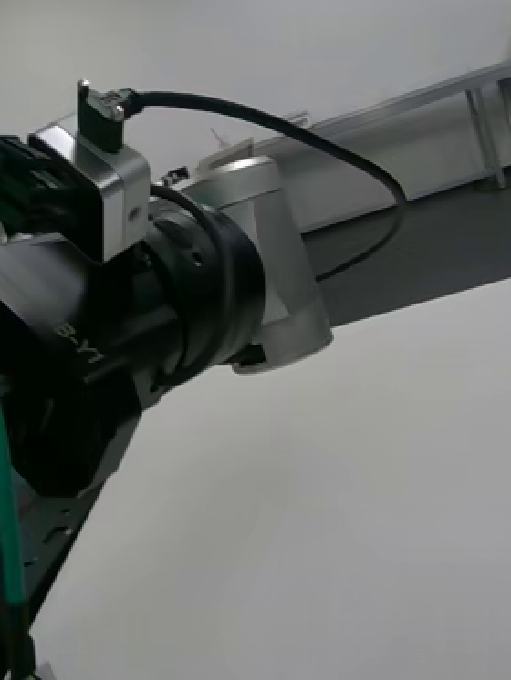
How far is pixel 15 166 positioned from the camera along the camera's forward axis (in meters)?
0.251

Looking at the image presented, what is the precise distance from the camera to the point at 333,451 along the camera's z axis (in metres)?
0.842

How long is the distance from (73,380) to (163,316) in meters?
0.059

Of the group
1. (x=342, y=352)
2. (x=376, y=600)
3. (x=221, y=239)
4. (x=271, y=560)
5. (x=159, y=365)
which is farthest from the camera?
(x=342, y=352)

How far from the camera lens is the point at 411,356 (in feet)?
3.348

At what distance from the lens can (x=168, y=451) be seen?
3.242 feet

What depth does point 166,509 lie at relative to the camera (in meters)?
0.846

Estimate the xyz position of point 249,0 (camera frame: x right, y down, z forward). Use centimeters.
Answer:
(-4.5, -238.3, 481.2)

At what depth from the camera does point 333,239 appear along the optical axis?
4.832 meters

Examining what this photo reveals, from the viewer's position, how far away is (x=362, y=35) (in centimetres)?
476.1

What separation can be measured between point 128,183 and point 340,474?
597 millimetres

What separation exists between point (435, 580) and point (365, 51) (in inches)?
187.77

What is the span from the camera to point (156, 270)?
31.1 centimetres

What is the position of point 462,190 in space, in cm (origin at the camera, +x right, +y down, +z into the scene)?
(147.6, -106.9, 503.4)

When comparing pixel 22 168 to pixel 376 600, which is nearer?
pixel 22 168

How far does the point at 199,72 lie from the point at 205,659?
4939mm

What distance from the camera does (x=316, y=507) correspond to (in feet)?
2.445

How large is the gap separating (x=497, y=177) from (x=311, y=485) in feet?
14.701

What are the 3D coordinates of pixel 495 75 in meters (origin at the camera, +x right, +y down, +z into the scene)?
(1.579, -1.739, 4.554)

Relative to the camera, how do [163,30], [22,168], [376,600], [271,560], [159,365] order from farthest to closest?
[163,30]
[271,560]
[376,600]
[159,365]
[22,168]

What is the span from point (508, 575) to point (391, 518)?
5.29 inches

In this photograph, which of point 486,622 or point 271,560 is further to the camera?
point 271,560

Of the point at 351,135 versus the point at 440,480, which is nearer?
the point at 440,480
